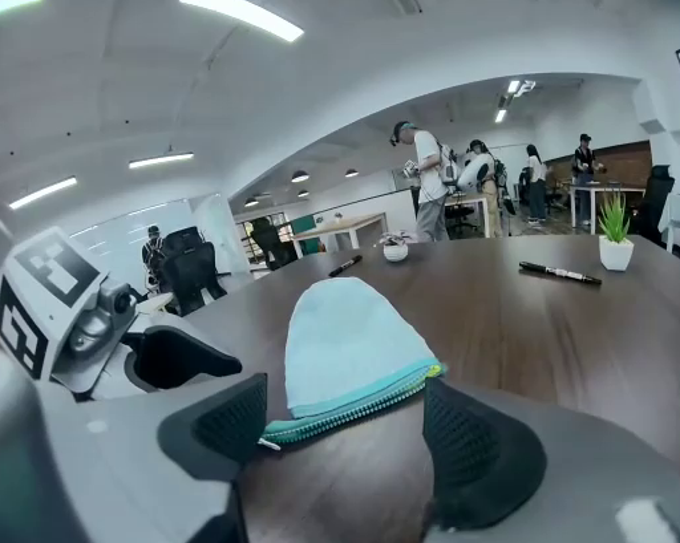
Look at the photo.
Depth comparison of the spot at (529, 266) and the spot at (291, 158): the farther is the spot at (291, 158).
distance from the spot at (213, 173) to the spot at (529, 266) is roughly 5.74 m
Given the spot at (262, 323) and the spot at (369, 213), the farther one from the lens is the spot at (369, 213).
The vector from the spot at (501, 190) to the spot at (369, 213) has a length of 1.99 m.
